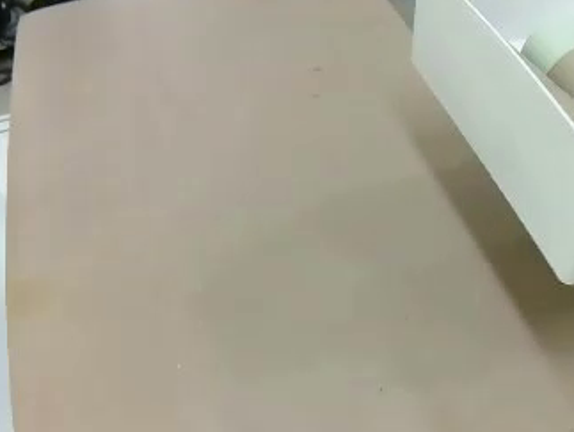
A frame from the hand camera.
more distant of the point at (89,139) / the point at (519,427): The point at (89,139).
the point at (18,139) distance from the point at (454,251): 612 millimeters.
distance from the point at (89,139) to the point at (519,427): 633 millimeters.
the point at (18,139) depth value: 868 millimeters.
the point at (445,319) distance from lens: 587 millimeters.
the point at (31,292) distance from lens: 680 millimeters.
